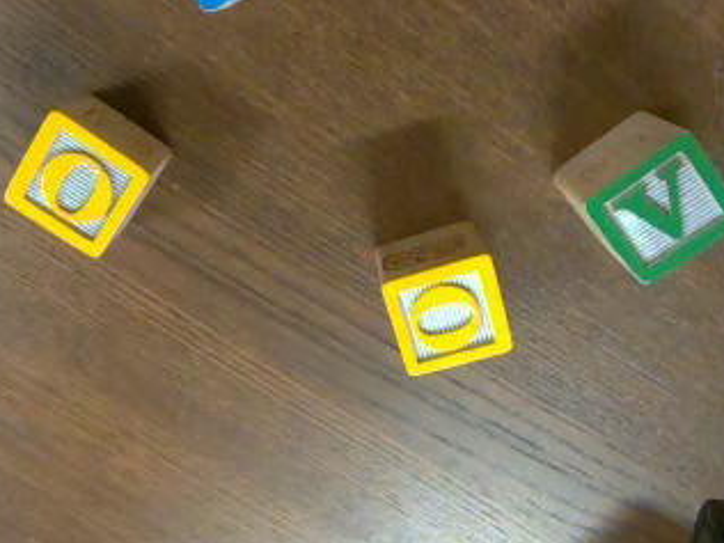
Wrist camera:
When you look at this picture and think about how far things are from the camera, which would you say is nearer, the spot at pixel (207, 425) or the spot at pixel (145, 85)? Tell me briefly. -> The spot at pixel (145, 85), by the look of it.
When you look at this picture and think about how far things are from the camera, which would you say is nearer, the spot at pixel (191, 404) or the spot at pixel (587, 46)? Tell me briefly. -> The spot at pixel (587, 46), by the look of it.
From this vantage point, how far off is the spot at pixel (569, 168) (centimeters)? No need to be exact. Tell me briefly. -> Roughly 22 cm from the viewpoint.
The spot at pixel (191, 404) from the spot at pixel (207, 425), distance (centimeters)? No need to be exact. Answer in a sentence. -> The distance is about 1 cm.
